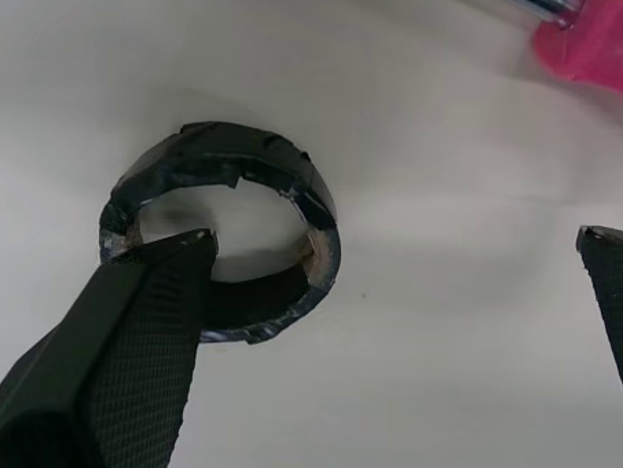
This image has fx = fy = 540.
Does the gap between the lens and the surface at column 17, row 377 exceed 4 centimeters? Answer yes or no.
yes

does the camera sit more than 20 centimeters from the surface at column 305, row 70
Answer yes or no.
no

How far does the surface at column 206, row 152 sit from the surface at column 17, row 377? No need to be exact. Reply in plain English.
The surface at column 17, row 377 and the surface at column 206, row 152 sit about 4 centimeters from each other.

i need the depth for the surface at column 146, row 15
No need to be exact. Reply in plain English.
The depth at the surface at column 146, row 15 is 9 centimeters.

